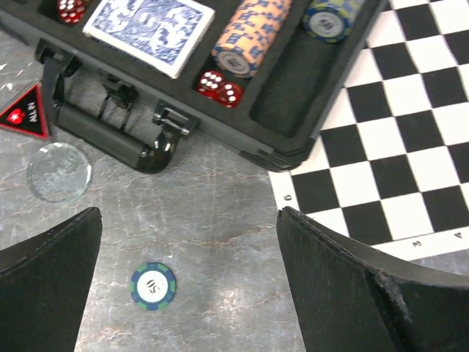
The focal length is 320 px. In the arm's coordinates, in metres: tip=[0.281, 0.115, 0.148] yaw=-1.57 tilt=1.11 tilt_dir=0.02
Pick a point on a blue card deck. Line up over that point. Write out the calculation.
Blue card deck: at (153, 28)
Going straight down, the gripper lands at: (196, 229)
Error right in the image ≈ -0.033 m
Error up in the image ≈ 0.159 m
Image right, in the arm's axes = (cos(yaw), sin(yaw)) = (cos(-1.57), sin(-1.57)) = (0.001, -1.000)
Image up, in the arm's axes = (-sin(yaw), cos(yaw)) = (1.000, 0.001)
Move = error right · image right + error up · image up = -0.033 · (0.001, -1.000) + 0.159 · (1.000, 0.001) = (0.159, 0.033) m
Goal = tip + move = (0.281, 0.115) + (0.159, 0.033) = (0.440, 0.148) m
Length of the move = √(0.159² + 0.033²) = 0.162 m
Already lined up (within 0.02 m)? 0.162 ≥ 0.02, so no
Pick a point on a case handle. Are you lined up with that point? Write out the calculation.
Case handle: at (146, 158)
Going straight down, the gripper lands at: (196, 229)
Error right in the image ≈ -0.042 m
Error up in the image ≈ 0.060 m
Image right, in the arm's axes = (cos(yaw), sin(yaw)) = (cos(-1.57), sin(-1.57)) = (0.001, -1.000)
Image up, in the arm's axes = (-sin(yaw), cos(yaw)) = (1.000, 0.001)
Move = error right · image right + error up · image up = -0.042 · (0.001, -1.000) + 0.060 · (1.000, 0.001) = (0.060, 0.042) m
Goal = tip + move = (0.281, 0.115) + (0.060, 0.042) = (0.341, 0.157) m
Length of the move = √(0.060² + 0.042²) = 0.073 m
Lined up (within 0.02 m)? 0.073 ≥ 0.02, so no
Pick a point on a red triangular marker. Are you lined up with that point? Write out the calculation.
Red triangular marker: at (21, 117)
Going straight down, the gripper lands at: (196, 229)
Error right in the image ≈ -0.169 m
Error up in the image ≈ 0.106 m
Image right, in the arm's axes = (cos(yaw), sin(yaw)) = (cos(-1.57), sin(-1.57)) = (0.001, -1.000)
Image up, in the arm's axes = (-sin(yaw), cos(yaw)) = (1.000, 0.001)
Move = error right · image right + error up · image up = -0.169 · (0.001, -1.000) + 0.106 · (1.000, 0.001) = (0.106, 0.169) m
Goal = tip + move = (0.281, 0.115) + (0.106, 0.169) = (0.387, 0.284) m
Length of the move = √(0.106² + 0.169²) = 0.199 m
Lined up (within 0.02 m)? 0.199 ≥ 0.02, so no
